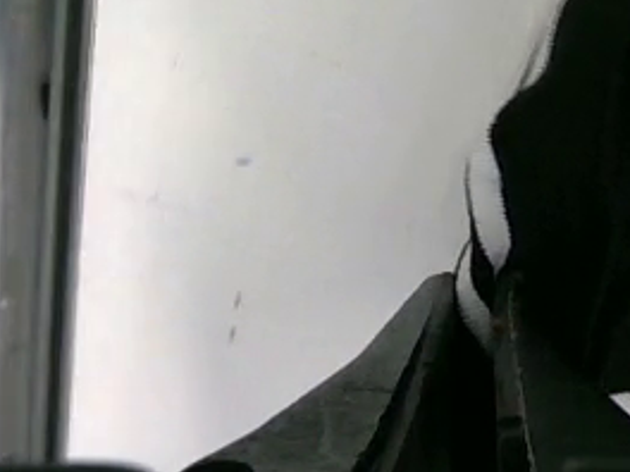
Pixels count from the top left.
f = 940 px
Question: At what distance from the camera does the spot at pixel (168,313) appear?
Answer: 199 mm

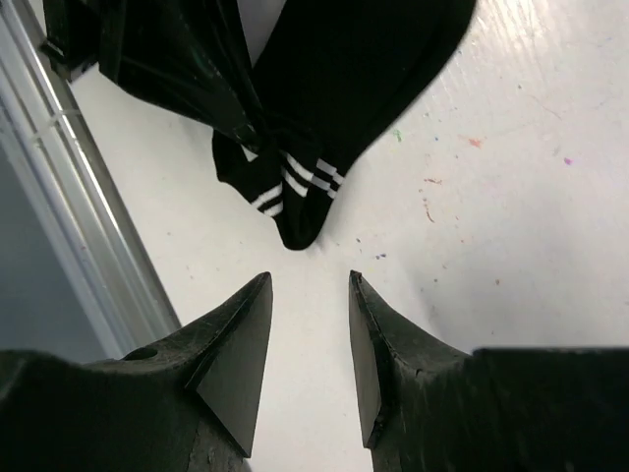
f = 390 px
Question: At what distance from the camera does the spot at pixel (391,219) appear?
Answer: 217 mm

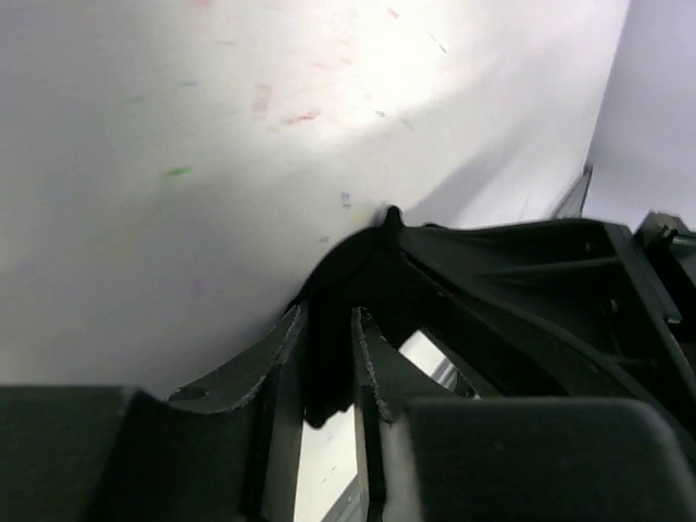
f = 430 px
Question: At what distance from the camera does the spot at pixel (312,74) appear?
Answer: 121 mm

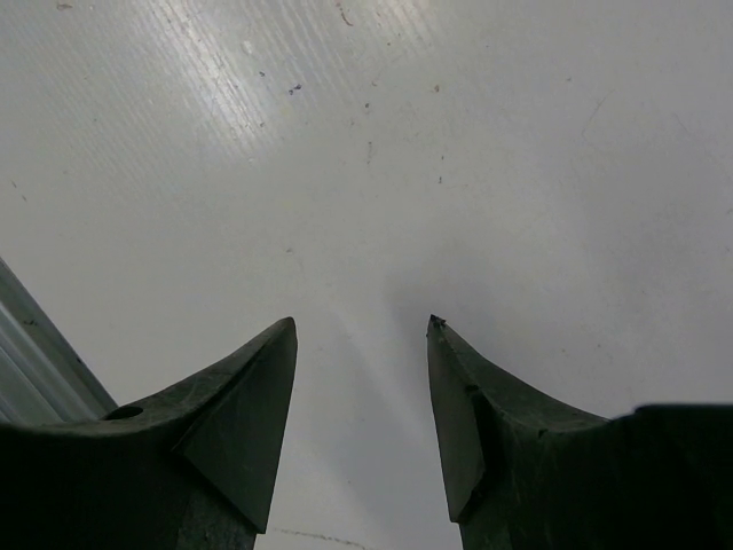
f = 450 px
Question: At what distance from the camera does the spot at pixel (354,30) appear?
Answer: 194 mm

